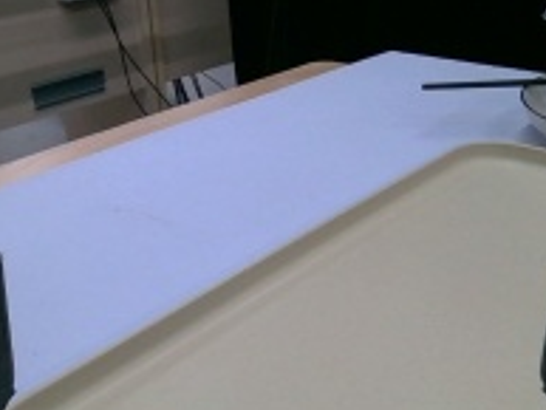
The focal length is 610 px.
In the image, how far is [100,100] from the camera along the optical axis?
154.8 cm

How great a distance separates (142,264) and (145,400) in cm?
10.5

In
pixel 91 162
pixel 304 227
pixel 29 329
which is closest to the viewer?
pixel 29 329

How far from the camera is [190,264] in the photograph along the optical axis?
1.047ft

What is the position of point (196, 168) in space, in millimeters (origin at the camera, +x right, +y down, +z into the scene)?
(-56, -26, 440)

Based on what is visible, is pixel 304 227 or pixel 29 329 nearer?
pixel 29 329

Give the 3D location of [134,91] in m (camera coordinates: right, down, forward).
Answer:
(-0.367, -0.297, 1.603)

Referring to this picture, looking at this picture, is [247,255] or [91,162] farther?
[91,162]

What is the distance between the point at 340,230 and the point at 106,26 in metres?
1.31

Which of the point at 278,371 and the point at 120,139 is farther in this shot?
the point at 120,139

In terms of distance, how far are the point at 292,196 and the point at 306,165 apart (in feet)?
0.17

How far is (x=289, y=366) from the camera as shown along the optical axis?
244mm

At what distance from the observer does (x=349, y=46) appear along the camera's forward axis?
4.059ft

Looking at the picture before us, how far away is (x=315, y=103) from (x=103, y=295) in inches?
13.00

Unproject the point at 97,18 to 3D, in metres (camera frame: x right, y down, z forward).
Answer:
(-0.424, -0.449, 1.463)

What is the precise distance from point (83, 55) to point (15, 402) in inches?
54.64

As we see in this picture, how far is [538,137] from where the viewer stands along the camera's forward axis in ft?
1.53

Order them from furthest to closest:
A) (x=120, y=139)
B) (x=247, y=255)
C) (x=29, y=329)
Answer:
(x=120, y=139)
(x=247, y=255)
(x=29, y=329)

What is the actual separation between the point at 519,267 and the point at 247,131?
260 mm

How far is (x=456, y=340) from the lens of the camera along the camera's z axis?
25.8 centimetres

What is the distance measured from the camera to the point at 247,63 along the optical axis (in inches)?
59.71

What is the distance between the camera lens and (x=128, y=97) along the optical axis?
1603mm

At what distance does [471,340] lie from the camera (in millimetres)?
258
